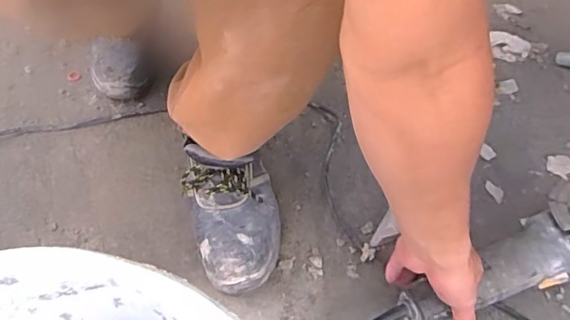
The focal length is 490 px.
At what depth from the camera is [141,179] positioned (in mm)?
667

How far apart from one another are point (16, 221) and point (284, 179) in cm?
36.5

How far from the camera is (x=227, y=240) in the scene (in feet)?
1.87

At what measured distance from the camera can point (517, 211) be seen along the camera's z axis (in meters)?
0.67

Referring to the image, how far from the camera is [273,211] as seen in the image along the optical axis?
609mm

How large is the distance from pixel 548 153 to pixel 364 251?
0.31 m

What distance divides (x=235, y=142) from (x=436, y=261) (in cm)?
21.6

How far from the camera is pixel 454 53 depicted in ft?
0.91

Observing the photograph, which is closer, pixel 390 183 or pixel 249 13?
pixel 249 13

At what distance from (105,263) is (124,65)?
0.51 metres

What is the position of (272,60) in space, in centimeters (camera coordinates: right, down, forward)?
(-1.0, -7.9, 37.6)

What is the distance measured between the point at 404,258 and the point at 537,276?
16.7cm

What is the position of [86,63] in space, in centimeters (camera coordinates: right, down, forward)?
(-33.7, -16.4, 78.6)

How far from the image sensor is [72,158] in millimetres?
684

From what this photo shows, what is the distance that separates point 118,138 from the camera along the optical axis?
2.318 feet

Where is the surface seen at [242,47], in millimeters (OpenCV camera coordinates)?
(-33, -86, 363)

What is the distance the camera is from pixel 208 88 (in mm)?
418

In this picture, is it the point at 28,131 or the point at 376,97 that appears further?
the point at 28,131

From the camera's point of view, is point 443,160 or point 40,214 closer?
point 443,160

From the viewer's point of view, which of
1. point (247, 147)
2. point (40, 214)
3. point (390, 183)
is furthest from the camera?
point (40, 214)

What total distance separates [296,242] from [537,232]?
273 millimetres

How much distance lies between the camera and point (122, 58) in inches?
27.64

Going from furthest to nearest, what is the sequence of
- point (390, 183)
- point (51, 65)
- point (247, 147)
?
point (51, 65)
point (247, 147)
point (390, 183)
